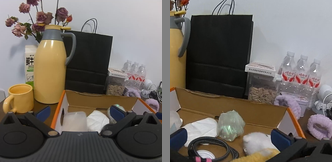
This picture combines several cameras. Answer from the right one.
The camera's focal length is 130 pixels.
* **Euclidean the white folded cloth seen at [201, 126]–the seed jar seen at [262, 89]:** 9.8 inches
* **estimated depth of the seed jar seen at [262, 89]:** 17.8 inches
* **Euclidean distance the spot at [292, 5] to the spot at [229, 149]:** 23.6 inches
* **the white folded cloth seen at [201, 126] depth (from camera):** 10.6 inches
